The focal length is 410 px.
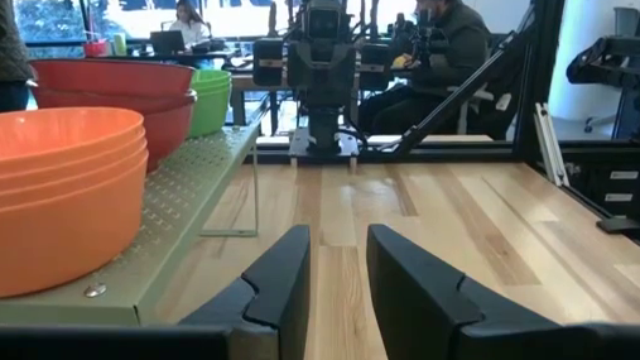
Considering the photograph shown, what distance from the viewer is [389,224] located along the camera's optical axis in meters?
0.53

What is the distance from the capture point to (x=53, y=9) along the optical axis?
389.9 cm

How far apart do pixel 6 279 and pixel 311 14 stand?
1.608 feet

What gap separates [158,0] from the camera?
3.81m

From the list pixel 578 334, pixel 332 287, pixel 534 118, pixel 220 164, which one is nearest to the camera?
pixel 578 334

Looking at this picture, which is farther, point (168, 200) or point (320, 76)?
point (320, 76)

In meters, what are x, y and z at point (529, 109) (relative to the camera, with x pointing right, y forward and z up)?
(0.368, 0.729, 0.125)

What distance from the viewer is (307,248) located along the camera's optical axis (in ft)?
0.30

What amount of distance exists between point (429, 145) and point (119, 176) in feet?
2.27

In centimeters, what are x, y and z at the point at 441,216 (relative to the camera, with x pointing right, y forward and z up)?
(16.1, 55.2, -4.9)

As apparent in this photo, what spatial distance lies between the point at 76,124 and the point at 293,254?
21.8 cm

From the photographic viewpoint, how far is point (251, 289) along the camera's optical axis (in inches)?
2.72

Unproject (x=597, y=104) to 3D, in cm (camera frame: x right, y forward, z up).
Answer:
(266.7, 399.5, 73.0)

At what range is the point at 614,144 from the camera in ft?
2.55

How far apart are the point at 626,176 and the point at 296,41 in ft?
2.12

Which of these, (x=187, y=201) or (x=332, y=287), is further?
(x=332, y=287)

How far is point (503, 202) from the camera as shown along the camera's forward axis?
0.59m

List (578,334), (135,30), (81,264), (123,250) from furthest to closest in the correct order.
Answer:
(135,30), (123,250), (81,264), (578,334)

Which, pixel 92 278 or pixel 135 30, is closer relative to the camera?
pixel 92 278

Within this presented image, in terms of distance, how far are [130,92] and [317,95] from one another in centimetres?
42.7

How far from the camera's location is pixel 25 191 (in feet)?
0.52

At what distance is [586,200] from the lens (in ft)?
1.96

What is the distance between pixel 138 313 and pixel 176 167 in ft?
0.58
